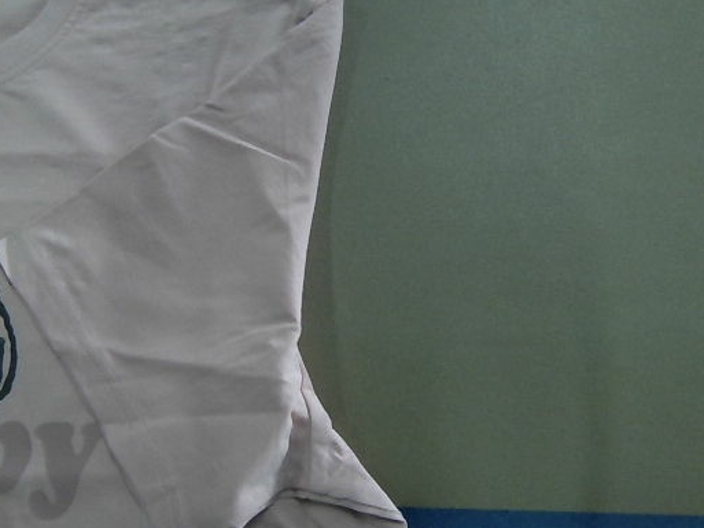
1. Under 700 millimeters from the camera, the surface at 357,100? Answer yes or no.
yes
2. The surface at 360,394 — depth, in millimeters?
285 millimeters
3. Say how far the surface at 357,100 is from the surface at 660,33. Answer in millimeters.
143 millimeters
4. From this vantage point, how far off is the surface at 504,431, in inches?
10.8 inches
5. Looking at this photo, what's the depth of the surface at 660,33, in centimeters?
29.9 centimeters
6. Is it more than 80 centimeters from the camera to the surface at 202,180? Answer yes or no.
no
